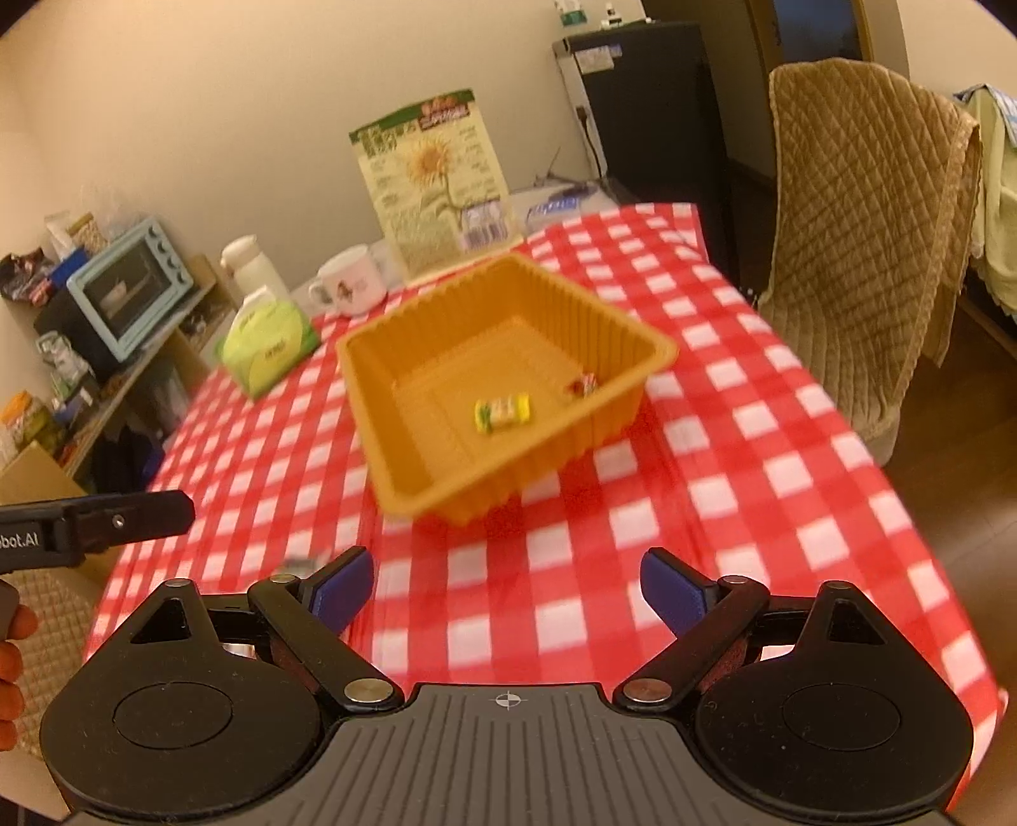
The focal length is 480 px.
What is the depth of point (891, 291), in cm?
54.3
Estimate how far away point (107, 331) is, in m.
0.912
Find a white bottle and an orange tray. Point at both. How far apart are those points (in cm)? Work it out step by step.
White bottle: pixel (245, 262), depth: about 63.0 cm
Orange tray: pixel (506, 328), depth: about 50.2 cm
Difference in the image plane: about 44.0 cm
Depth difference = 63.0 - 50.2 = 12.8 cm
Straight-line distance = sqrt(difference in the image plane^2 + depth difference^2) = sqrt(44.0^2 + 12.8^2) = 45.8 cm
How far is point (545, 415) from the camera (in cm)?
39.0
